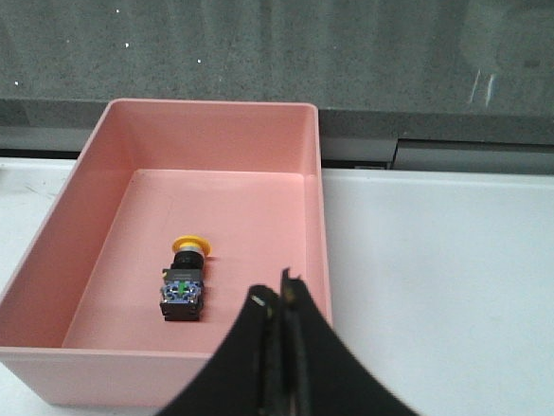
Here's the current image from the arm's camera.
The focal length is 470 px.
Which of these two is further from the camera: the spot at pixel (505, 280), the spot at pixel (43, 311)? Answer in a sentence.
The spot at pixel (505, 280) is deeper.

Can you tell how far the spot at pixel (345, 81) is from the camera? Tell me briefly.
59.4 cm from the camera.

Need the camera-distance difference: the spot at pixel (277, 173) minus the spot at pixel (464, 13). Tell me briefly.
Something like -16.7 cm.

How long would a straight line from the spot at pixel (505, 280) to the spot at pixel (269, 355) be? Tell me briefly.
About 46.6 cm.

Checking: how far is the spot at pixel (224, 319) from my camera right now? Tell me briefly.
Roughly 44.2 cm from the viewpoint.

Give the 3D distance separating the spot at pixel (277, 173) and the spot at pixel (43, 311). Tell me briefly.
Roughly 31.0 cm in a straight line.

